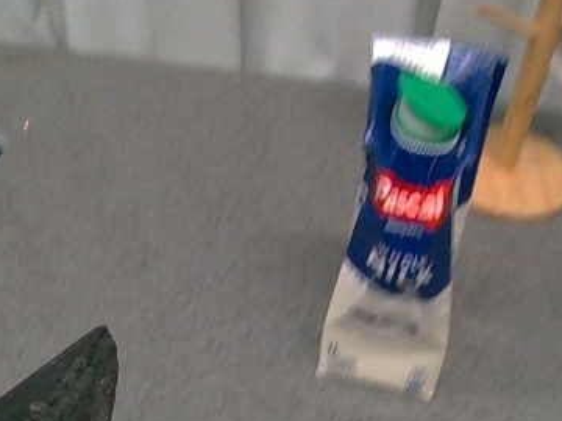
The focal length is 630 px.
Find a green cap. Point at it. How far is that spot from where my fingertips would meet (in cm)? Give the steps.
Where the fingertips would meet: pixel (377, 352), depth: about 10.2 cm
Green cap: pixel (431, 113), depth: about 26.9 cm
Ahead = object depth - fingertip depth = 26.9 - 10.2 = 16.7 cm
Right of the fingertips: about 4.0 cm
Down from the fingertips: about -7.3 cm
Straight-line distance = sqrt(ahead^2 + right^2 + down^2) = sqrt(16.7^2 + 4.0^2 + (-7.3)^2) = 18.7 cm
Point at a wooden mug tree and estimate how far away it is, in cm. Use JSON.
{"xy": [528, 178], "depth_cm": 54.8}
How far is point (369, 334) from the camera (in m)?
0.354
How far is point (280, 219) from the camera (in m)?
0.509
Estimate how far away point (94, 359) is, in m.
0.091
